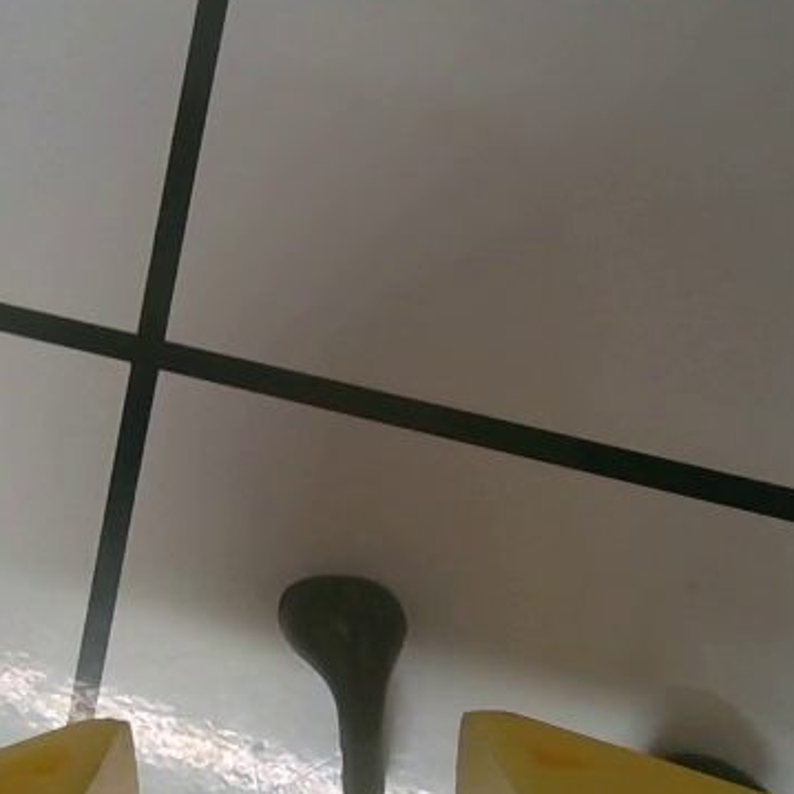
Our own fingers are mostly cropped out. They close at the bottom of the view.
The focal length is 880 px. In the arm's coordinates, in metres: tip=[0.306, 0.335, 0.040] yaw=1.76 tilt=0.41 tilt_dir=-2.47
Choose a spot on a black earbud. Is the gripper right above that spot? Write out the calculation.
Black earbud: at (343, 640)
Where the gripper would land: (322, 695)
Offset right in the picture ≈ 0.002 m
Offset up in the picture ≈ 0.008 m
Picture right, in the arm's axes = (cos(yaw), sin(yaw)) = (cos(1.76), sin(1.76)) = (-0.188, 0.982)
Picture up, in the arm's axes = (-sin(yaw), cos(yaw)) = (-0.982, -0.188)
Move = offset right × picture right + offset up × picture up = 0.002 × (-0.188, 0.982) + 0.008 × (-0.982, -0.188) = (-0.008, 0.000) m
Goal = tip + move = (0.306, 0.335) + (-0.008, 0.000) = (0.298, 0.335) m
Distance to move = √((-0.008)² + 0.000²) = 0.008 m
Lined up (within 0.02 m)? 0.008 < 0.02, so yes
